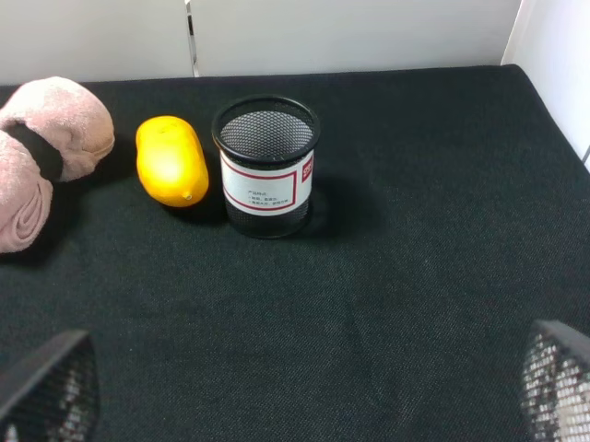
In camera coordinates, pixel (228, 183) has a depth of 476mm.
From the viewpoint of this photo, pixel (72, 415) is 100mm away.
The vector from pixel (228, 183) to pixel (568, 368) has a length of 395mm.
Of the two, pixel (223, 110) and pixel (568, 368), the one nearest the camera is pixel (568, 368).
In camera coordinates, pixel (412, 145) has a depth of 597mm.
